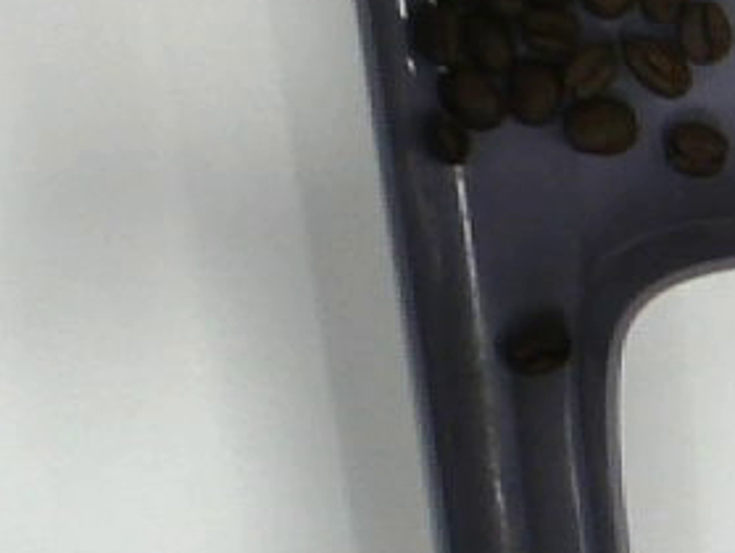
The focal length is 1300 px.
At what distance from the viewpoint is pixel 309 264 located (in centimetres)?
20.9

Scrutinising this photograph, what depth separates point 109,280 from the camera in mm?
209

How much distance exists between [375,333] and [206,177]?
3.7 cm

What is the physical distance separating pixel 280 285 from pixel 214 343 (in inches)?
0.55

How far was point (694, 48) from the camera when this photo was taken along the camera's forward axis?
0.652 ft

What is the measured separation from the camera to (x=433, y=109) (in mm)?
200

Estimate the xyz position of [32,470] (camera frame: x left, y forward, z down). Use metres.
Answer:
(0.053, 0.217, 0.030)

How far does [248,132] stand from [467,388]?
0.05 metres

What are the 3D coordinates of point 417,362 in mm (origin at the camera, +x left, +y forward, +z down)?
(-8, 211, 14)

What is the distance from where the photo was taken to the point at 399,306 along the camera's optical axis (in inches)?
8.33

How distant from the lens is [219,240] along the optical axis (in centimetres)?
20.8

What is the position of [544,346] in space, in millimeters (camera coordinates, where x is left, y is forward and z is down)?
(-28, 210, 11)

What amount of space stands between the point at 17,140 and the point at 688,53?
0.345 feet

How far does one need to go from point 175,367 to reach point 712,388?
0.09 meters

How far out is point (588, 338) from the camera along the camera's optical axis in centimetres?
20.9

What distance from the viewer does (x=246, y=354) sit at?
0.698 ft

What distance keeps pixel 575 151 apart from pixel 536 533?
6.3 cm

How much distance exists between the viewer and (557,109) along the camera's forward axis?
20.2 cm
